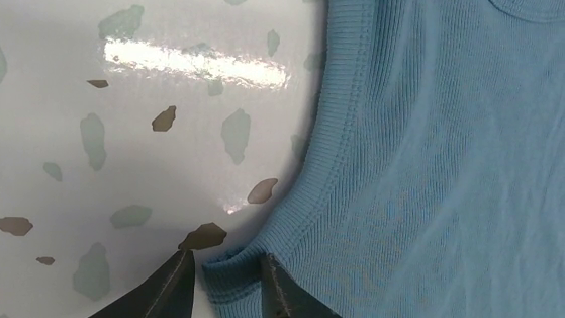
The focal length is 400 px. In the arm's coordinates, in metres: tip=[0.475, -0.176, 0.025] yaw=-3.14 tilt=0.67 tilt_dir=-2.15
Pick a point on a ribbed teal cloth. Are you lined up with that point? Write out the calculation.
Ribbed teal cloth: at (419, 221)
Where the gripper would land if lowered vertically: (217, 248)
Offset right in the image: about 0.110 m
Offset up in the image: about -0.004 m
Image right, in the arm's axes = (cos(yaw), sin(yaw)) = (cos(-3.14), sin(-3.14)) = (-1.000, -0.002)
Image up, in the arm's axes = (-sin(yaw), cos(yaw)) = (0.002, -1.000)
Move = offset right * image right + offset up * image up = 0.110 * (-1.000, -0.002) + (-0.004) * (0.002, -1.000) = (-0.110, 0.004) m
New position = tip + move = (0.475, -0.176) + (-0.110, 0.004) = (0.365, -0.172) m
Length of the move = sqrt((-0.110)^2 + 0.004^2) = 0.110 m
Lined up (within 0.02 m)? 0.110 >= 0.02, so no
